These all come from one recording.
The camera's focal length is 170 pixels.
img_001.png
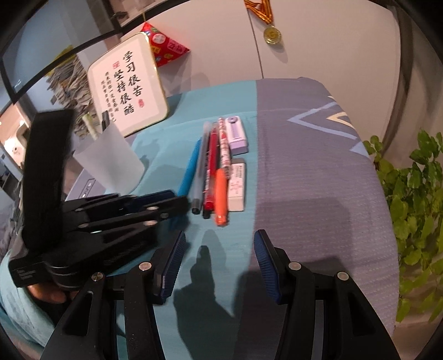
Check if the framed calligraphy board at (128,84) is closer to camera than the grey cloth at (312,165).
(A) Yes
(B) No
B
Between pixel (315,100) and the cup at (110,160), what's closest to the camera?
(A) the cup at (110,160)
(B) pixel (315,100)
A
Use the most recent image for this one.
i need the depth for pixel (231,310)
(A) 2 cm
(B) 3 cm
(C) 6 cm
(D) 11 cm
D
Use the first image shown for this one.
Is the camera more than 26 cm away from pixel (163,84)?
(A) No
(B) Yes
B
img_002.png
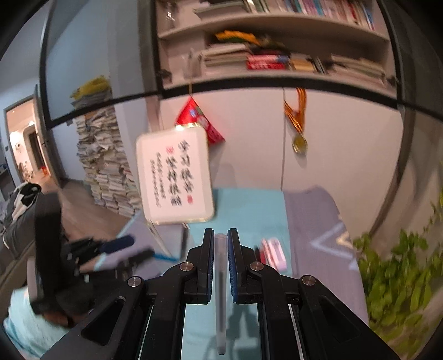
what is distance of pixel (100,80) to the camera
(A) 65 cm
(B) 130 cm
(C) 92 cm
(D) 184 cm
C
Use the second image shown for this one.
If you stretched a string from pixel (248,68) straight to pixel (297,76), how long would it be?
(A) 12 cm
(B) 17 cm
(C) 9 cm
B
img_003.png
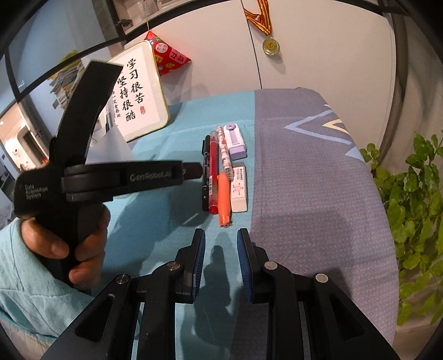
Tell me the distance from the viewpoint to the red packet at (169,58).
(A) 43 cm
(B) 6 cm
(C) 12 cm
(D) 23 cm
A
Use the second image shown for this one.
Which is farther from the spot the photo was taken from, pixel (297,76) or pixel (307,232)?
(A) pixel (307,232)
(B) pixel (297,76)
B
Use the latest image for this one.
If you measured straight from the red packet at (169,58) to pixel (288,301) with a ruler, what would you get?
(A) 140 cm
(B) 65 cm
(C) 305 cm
B
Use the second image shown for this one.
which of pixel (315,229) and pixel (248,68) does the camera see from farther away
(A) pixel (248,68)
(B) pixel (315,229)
A
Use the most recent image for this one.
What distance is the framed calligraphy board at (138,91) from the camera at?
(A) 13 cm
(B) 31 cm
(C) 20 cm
B
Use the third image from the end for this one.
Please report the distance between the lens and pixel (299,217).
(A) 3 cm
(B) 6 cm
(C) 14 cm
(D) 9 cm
C
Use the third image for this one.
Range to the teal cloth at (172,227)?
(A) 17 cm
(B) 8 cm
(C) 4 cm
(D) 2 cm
A
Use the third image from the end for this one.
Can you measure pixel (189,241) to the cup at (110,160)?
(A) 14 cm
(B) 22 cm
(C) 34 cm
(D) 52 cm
A
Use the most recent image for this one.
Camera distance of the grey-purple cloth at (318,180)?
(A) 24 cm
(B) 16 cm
B
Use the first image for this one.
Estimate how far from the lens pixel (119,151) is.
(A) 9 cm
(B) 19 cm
B
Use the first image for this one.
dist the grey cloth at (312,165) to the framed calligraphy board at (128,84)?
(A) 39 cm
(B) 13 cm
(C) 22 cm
A
